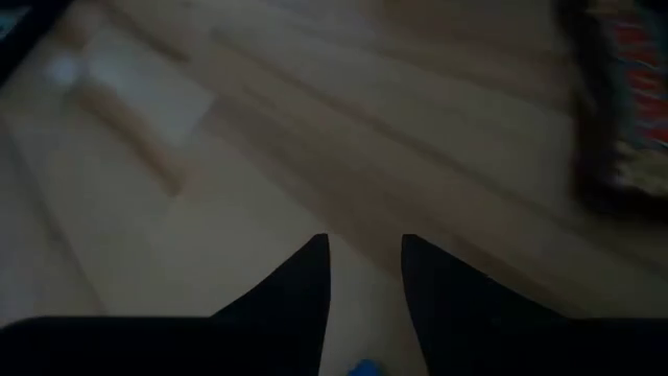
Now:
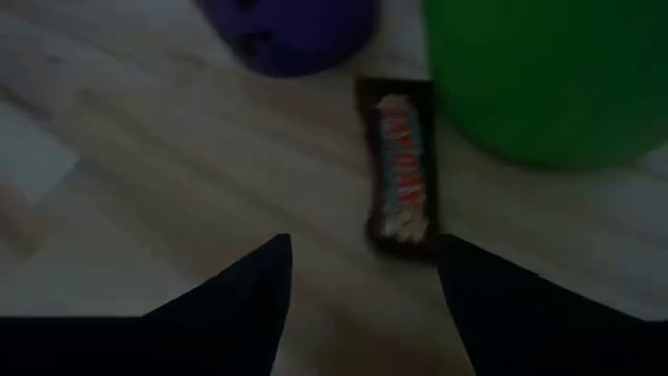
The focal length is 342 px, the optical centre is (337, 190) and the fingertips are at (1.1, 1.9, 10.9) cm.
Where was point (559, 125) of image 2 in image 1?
out of view
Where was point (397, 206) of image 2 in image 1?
[640, 144]
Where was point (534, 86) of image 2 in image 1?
out of view
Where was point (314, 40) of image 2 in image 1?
out of view
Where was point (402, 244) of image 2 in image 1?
[654, 199]
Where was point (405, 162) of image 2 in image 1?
[647, 83]
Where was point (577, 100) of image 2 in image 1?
out of view
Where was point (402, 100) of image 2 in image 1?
[630, 3]
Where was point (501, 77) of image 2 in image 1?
out of view
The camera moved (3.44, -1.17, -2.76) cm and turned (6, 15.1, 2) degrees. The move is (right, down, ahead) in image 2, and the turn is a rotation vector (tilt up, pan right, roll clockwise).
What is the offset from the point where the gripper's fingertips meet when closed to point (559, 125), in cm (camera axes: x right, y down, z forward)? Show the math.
Match in image 1: out of view, so can't triangulate
Estimated depth ≈ 11.5 cm
Right of the camera = (x - centre x) × depth / focal length = (559 - 337) × 11.5 / 342 = 7.5 cm
Down from the camera = (y - centre y) × depth / focal length = (125 - 190) × 11.5 / 342 = -2.2 cm
From the fingertips = (right, down, depth) - fingertips = (7.5, -2.2, 11.5) - (1.1, 1.9, 10.9) = (6.4, -4.1, 0.6) cm
Between the fingers? no
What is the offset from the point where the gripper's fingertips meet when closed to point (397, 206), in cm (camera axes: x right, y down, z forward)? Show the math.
Match in image 1: (640, 144)
Lens distortion: small
Without the rotation = (640, 144) rotated by (-6, -15.1, -2) degrees = (504, 177)
Parallax in x = 504 - 397 = 107 px
Pixels from centre = 504 - 337 = 167 px
Depth = (focal length × move right - pixels from centre × move ahead) / parallax = (342 × 3.44 - 167 × (-2.76)) / 107 = (1176.48 - (-460.92)) / 107 = 1637.4 / 107 = 15.3 cm
Right of the camera = (x - centre x) × depth / focal length = (397 - 337) × 15.3 / 342 = 2.7 cm
Down from the camera = (y - centre y) × depth / focal length = (206 - 190) × 15.3 / 342 = 0.7 cm
From the fingertips = (right, down, depth) - fingertips = (2.7, 0.7, 15.3) - (1.1, 1.9, 10.9) = (1.6, -1.2, 4.4) cm
Between the fingers? no
